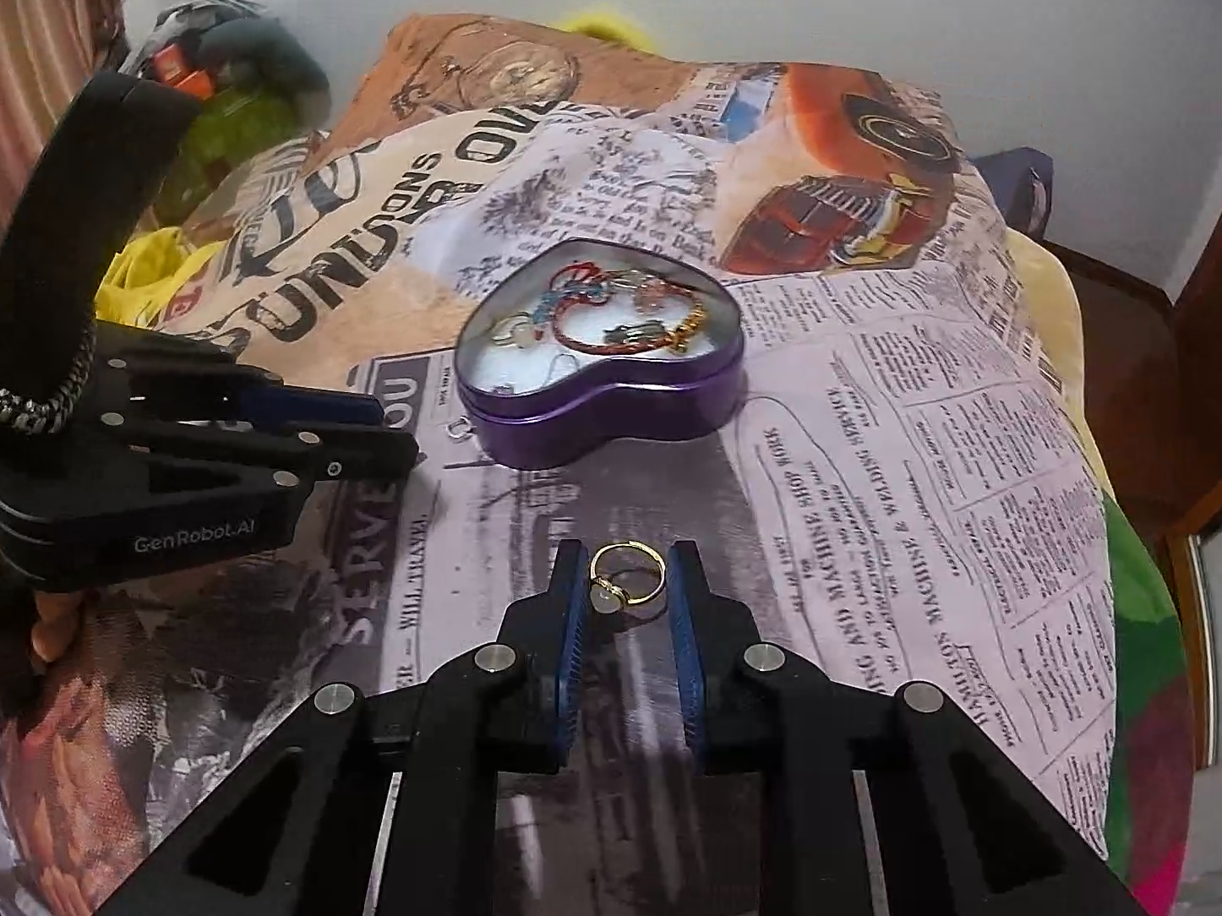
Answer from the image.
Query: What would you say the width of the purple heart-shaped tin is in millimeters? Digits only.
Result: 98
Query: What's the camera's distance to the purple heart-shaped tin in millimeters? Digits only.
Result: 172
